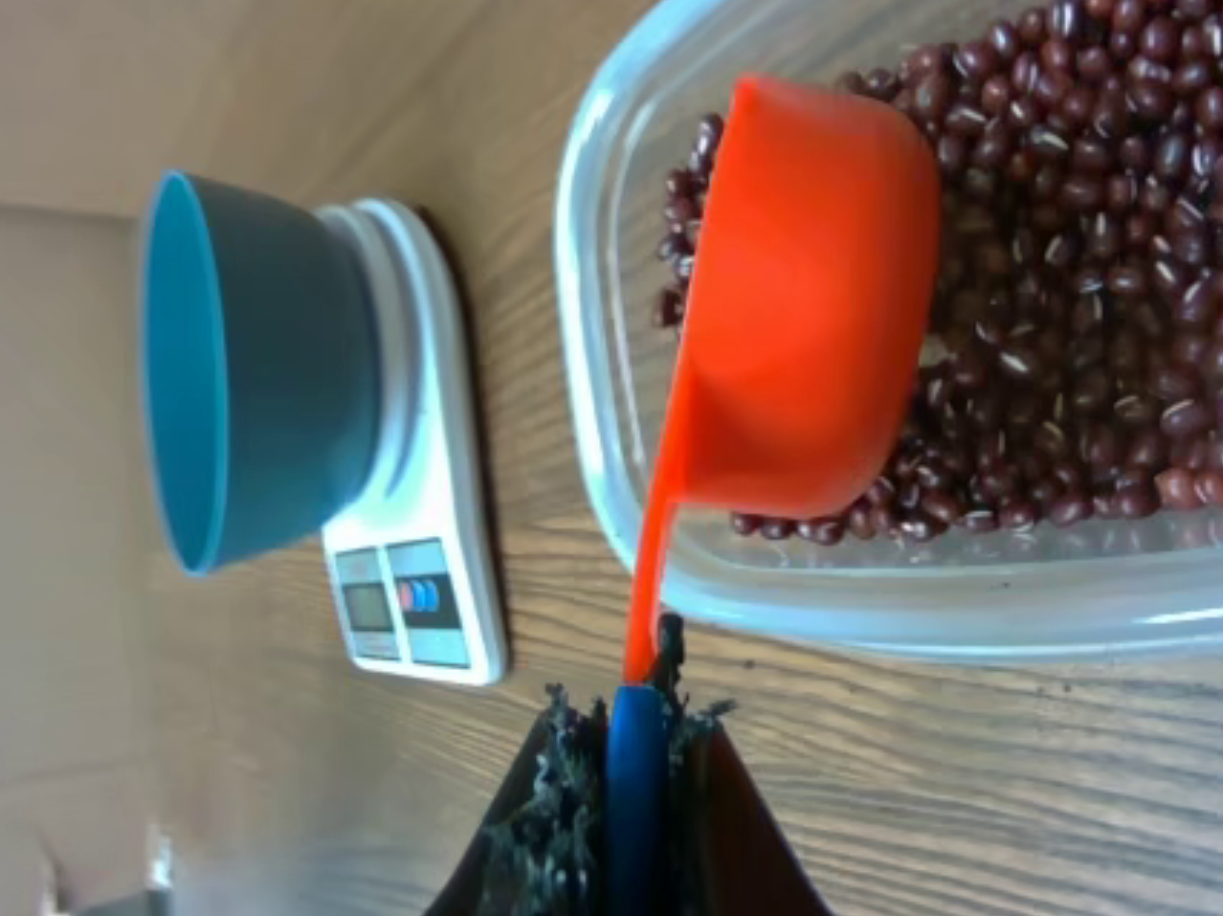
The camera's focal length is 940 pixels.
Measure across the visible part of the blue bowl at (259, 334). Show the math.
Actual size ≈ 13.7 cm
Edge pixels: (261, 196), (261, 552)
Size in pixels = 552 - 196 = 356 px
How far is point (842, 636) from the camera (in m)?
0.148
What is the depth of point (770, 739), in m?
0.263
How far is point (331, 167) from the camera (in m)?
0.532
